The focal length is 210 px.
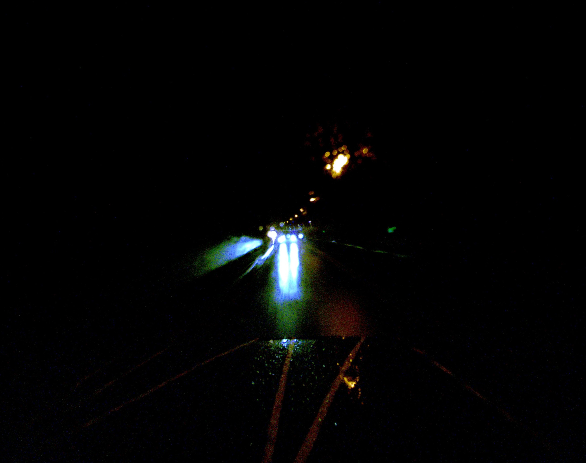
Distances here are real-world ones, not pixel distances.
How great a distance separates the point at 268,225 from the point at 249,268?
27.4 metres

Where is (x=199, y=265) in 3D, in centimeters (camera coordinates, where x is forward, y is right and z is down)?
(677, -313, 103)

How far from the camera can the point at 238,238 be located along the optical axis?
490 inches

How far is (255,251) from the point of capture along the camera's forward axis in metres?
16.5

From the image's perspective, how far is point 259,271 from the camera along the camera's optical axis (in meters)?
9.01

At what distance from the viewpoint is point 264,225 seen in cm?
2740

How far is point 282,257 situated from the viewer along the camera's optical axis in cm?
1346

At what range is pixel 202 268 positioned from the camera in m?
7.01

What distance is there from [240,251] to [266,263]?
201 cm

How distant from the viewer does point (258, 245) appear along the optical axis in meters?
19.3

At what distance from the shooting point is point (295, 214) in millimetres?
42589

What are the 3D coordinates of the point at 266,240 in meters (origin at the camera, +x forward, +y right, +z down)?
(28.08, -3.82, 0.97)

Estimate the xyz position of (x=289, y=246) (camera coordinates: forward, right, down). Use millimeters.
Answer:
(28641, -677, 1821)

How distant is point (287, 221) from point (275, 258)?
57.1 m

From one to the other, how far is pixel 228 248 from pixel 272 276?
338cm

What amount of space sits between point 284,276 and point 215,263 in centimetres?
278

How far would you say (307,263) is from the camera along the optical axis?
10.3 meters
